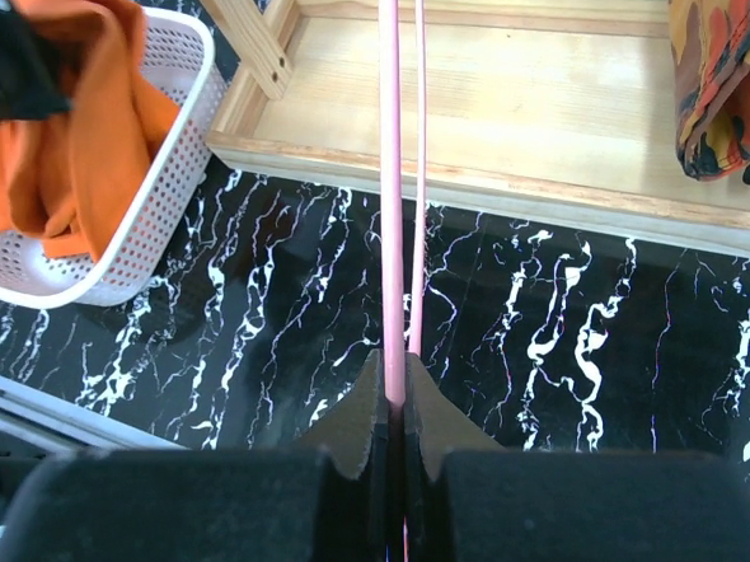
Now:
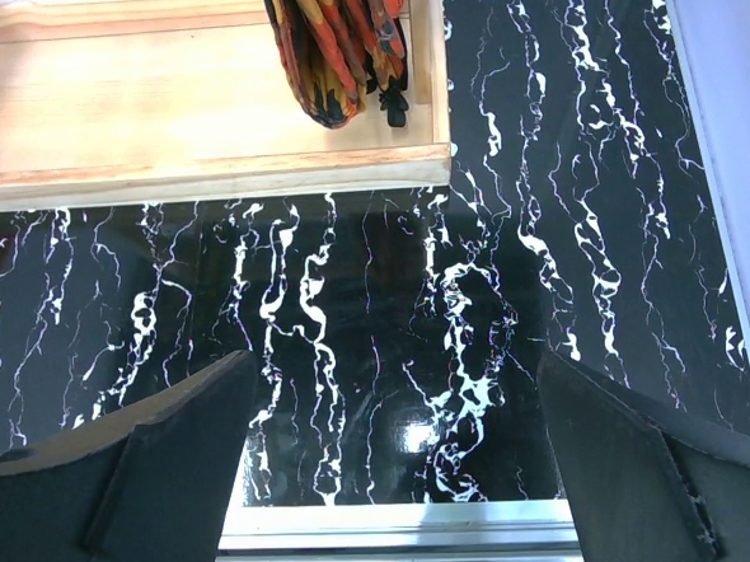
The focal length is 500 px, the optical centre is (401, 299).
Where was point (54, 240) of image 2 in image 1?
[332, 218]
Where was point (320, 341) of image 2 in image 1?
[590, 403]
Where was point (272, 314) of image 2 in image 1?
[541, 357]
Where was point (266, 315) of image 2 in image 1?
[533, 356]
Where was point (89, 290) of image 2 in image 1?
[356, 277]
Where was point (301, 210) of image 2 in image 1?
[595, 250]
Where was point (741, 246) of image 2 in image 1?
out of view
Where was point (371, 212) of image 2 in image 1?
[679, 273]
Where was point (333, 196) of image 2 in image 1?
[636, 243]
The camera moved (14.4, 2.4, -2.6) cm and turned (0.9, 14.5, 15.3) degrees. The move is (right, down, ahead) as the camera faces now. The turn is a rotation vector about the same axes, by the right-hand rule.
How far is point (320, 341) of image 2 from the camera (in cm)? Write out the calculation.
In image 1: (590, 403)
Lens distortion: small
Corrected for the turn = (590, 403) rotated by (-0.9, -14.5, -15.3) degrees = (477, 370)
Disparity in x = 477 - 320 = 157 px
Pixels from centre = 477 - 401 = 76 px
Depth = (focal length * move right - pixels from centre * move ahead) / disparity = (500 * 14.4 - 76 * (-2.6)) / 157 = (7200 - (-197.6)) / 157 = 7397.6 / 157 = 47.1 cm
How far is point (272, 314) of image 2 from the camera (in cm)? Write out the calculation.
In image 1: (541, 357)
Lens distortion: small
Corrected for the turn = (541, 357) rotated by (-0.9, -14.5, -15.3) degrees = (423, 341)
Disparity in x = 423 - 272 = 151 px
Pixels from centre = 423 - 401 = 22 px
Depth = (focal length * move right - pixels from centre * move ahead) / disparity = (500 * 14.4 - 22 * (-2.6)) / 151 = (7200 - (-57.2)) / 151 = 7257.2 / 151 = 48.1 cm
